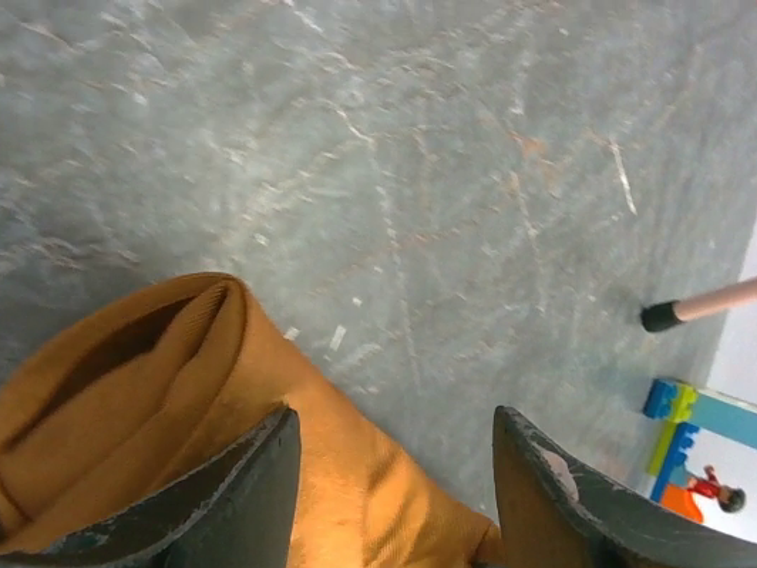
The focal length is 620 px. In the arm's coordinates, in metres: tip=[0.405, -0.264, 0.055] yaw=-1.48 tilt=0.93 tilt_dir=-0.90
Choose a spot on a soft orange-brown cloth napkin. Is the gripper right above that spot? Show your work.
Soft orange-brown cloth napkin: at (162, 376)
Going straight down, the gripper lands at: (325, 389)
Error right in the image ≈ -0.041 m
Error up in the image ≈ 0.019 m
Image right, in the arm's axes = (cos(yaw), sin(yaw)) = (cos(-1.48), sin(-1.48)) = (0.091, -0.996)
Image up, in the arm's axes = (-sin(yaw), cos(yaw)) = (0.996, 0.091)
Move = error right × image right + error up × image up = -0.041 × (0.091, -0.996) + 0.019 × (0.996, 0.091) = (0.015, 0.043) m
Target = tip + move = (0.405, -0.264) + (0.015, 0.043) = (0.420, -0.221) m
Distance to move = √(0.015² + 0.043²) = 0.046 m
Lined up (within 0.02 m)? 0.046 ≥ 0.02, so no
